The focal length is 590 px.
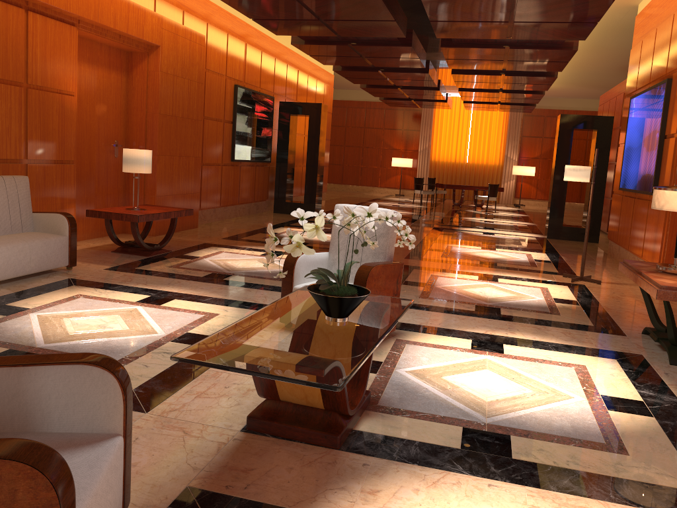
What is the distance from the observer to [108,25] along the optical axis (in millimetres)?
7178

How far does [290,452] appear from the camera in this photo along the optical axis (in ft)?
8.66

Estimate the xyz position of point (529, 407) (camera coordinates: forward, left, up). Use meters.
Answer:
(3.32, -1.08, -1.00)

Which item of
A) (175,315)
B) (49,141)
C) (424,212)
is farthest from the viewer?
(424,212)

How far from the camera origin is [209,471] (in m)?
2.44

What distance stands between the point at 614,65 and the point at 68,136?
1357 centimetres

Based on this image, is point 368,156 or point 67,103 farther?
point 368,156

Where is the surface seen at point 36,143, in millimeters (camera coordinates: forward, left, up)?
(6414, 3311, 956)

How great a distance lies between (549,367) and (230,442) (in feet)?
7.76

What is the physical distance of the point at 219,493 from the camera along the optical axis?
229 cm

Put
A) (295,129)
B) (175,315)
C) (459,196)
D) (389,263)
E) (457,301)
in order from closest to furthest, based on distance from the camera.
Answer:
(389,263) → (175,315) → (457,301) → (295,129) → (459,196)

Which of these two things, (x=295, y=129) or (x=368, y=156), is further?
(x=368, y=156)

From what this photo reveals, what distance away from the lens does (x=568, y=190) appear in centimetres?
2254

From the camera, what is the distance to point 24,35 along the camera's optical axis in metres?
6.11

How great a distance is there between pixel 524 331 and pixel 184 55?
6.66 m

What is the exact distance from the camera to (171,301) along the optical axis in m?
5.08

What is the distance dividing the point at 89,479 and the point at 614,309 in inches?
216

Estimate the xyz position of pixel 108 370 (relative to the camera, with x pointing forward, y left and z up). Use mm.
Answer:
(1959, 770, -466)

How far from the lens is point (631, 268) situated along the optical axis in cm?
493

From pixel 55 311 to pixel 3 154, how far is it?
2362mm

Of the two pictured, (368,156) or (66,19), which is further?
(368,156)

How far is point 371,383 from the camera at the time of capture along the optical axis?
3511mm

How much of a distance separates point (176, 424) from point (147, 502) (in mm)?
644
